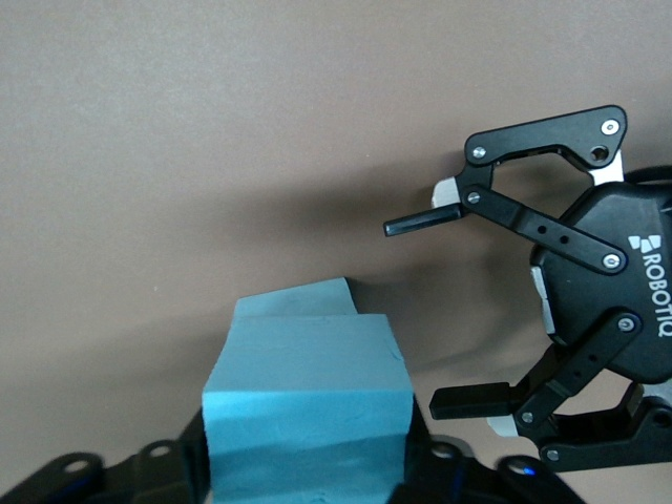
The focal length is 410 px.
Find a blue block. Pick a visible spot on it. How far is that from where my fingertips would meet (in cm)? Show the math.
Where the fingertips would meet: pixel (313, 410), depth ≈ 16.4 cm
Blue block: pixel (309, 394), depth ≈ 11.6 cm
Forward = object depth - fingertip depth = 11.6 - 16.4 = -4.8 cm
Right of the fingertips ≈ 0.2 cm
Down from the fingertips ≈ -2.3 cm
Distance = sqrt(forward^2 + right^2 + down^2) = sqrt((-4.8)^2 + 0.2^2 + (-2.3)^2) = 5.3 cm
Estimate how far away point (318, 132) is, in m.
0.213
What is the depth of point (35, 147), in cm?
19.7
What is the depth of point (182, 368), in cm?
24.0
